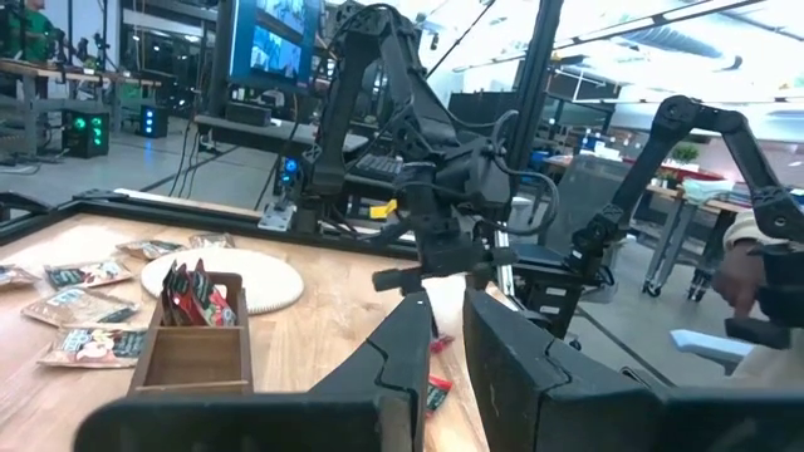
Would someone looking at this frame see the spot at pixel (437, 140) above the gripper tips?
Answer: Yes.
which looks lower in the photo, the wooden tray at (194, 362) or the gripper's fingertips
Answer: In the photo, the wooden tray at (194, 362) appears lower than the gripper's fingertips.
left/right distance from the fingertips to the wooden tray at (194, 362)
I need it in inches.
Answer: Measured sideways from the fingers, the position of the wooden tray at (194, 362) is 8 inches left.
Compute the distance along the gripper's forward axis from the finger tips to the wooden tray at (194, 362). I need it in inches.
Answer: Along the tool axis, the wooden tray at (194, 362) sits beyond the tool tip by 8 inches.
